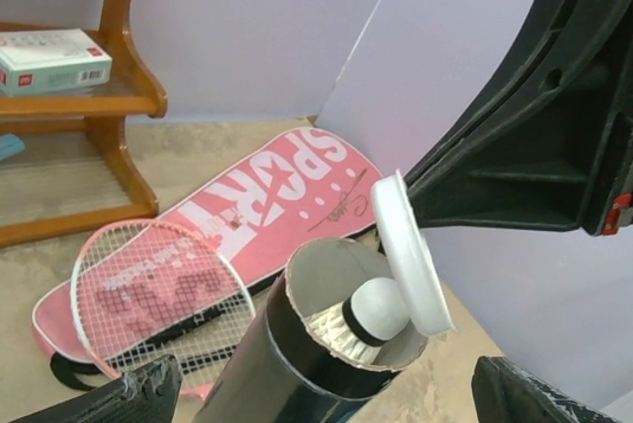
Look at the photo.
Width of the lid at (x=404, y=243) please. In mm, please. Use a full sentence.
Side to side, the width of the lid at (x=404, y=243) is about 13 mm.
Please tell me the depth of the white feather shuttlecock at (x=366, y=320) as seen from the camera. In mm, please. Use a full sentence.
The range from the camera to the white feather shuttlecock at (x=366, y=320) is 191 mm.
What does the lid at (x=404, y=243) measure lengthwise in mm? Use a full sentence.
At full length, the lid at (x=404, y=243) measures close to 57 mm.
